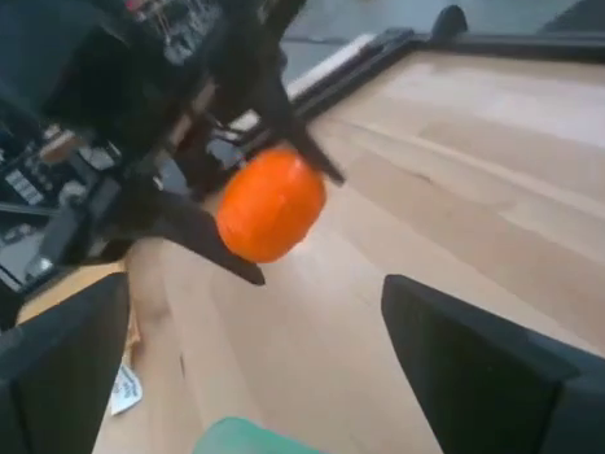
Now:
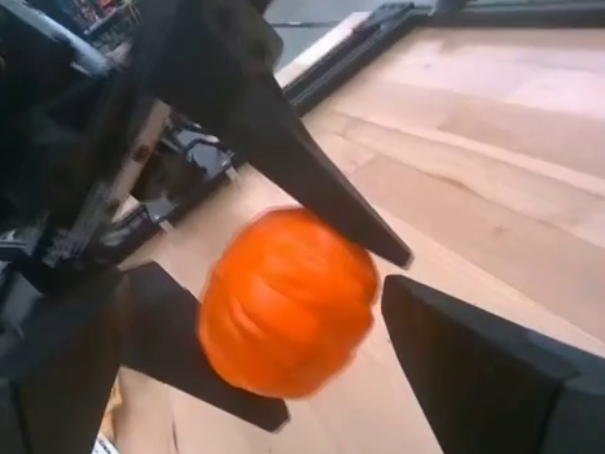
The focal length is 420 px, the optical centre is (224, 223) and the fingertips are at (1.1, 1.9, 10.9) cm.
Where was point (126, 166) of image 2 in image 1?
[183, 119]
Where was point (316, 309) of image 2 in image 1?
[289, 205]
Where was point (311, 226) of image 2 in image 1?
[292, 158]
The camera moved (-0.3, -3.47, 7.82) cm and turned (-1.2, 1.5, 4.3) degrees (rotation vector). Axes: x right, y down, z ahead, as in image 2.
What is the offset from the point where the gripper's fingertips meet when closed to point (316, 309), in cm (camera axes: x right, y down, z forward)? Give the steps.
Same point in image 1: (289, 205)
Lens distortion: small
Corrected for the turn = (289, 205) rotated by (1.2, -1.5, -4.3) degrees = (276, 192)
Shift in y = 192 − 309 = -117 px
Pixels from centre = 192 − 223 = -31 px
Depth = (focal length × move down − pixels from centre × move ahead) / shift = (420 × (-3.47) − (-31) × 7.82) / (-117) = (-1457.4 − (-242.42)) / (-117) = -1214.98 / (-117) = 10.4 cm
Right of the camera = (x − centre x) × depth / focal length = (316 − 224) × 10.4 / 420 = 2.3 cm
Down from the camera = (y − centre y) × depth / focal length = (309 − 223) × 10.4 / 420 = 2.1 cm
From the fingertips = (right, down, depth) − fingertips = (2.3, 2.1, 10.4) − (1.1, 1.9, 10.9) = (1.2, 0.2, -0.5) cm
Is that point where the fingertips would close? yes
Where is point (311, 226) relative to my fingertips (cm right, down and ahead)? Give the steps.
Same point in image 1: (292, 158)
Lens distortion: small
Corrected for the turn = (292, 158) rotated by (1.2, -1.5, -4.3) degrees = (276, 145)
Shift in y = 145 − 226 = -81 px
Pixels from centre = 145 − 223 = -78 px
Depth = (focal length × move down − pixels from centre × move ahead) / shift = (420 × (-3.47) − (-78) × 7.82) / (-81) = (-1457.4 − (-609.96)) / (-81) = -847.44 / (-81) = 10.5 cm
Right of the camera = (x − centre x) × depth / focal length = (311 − 224) × 10.5 / 420 = 2.2 cm
Down from the camera = (y − centre y) × depth / focal length = (226 − 223) × 10.5 / 420 = 0.1 cm
From the fingertips = (right, down, depth) − fingertips = (2.2, 0.1, 10.5) − (1.1, 1.9, 10.9) = (1.1, -1.8, -0.4) cm
Is that point where the fingertips would close? no
